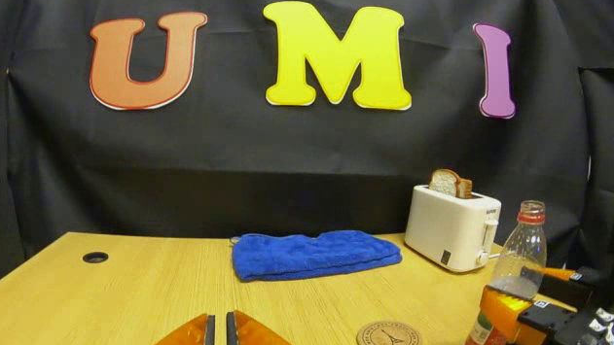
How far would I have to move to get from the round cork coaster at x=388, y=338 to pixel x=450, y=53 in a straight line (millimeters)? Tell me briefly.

That's roughly 718 millimetres.

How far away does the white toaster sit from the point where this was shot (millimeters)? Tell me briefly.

551 millimetres.

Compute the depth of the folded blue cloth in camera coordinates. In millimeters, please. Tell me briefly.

558 millimetres from the camera.

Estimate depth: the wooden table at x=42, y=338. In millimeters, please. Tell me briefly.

The depth is 212 millimetres.

